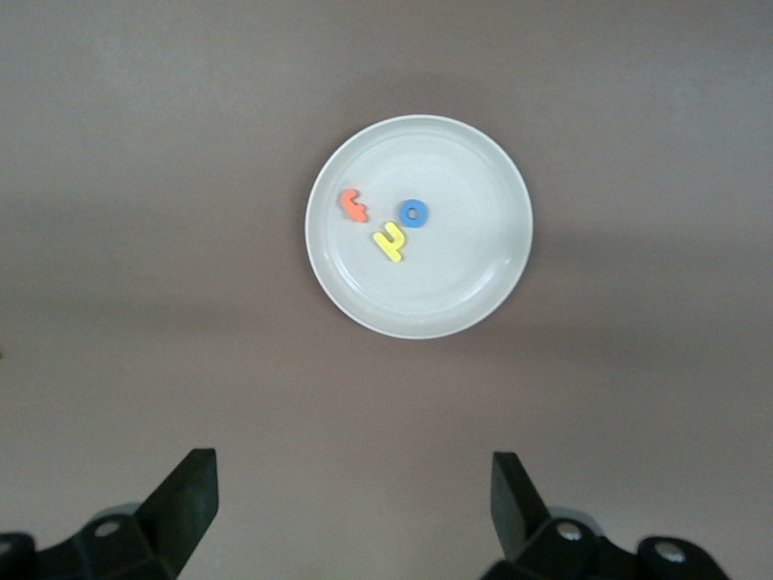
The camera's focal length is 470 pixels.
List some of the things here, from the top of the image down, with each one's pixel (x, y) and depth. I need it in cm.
1. white plate: [460, 203]; 42.0 cm
2. orange letter: [356, 212]; 41.8 cm

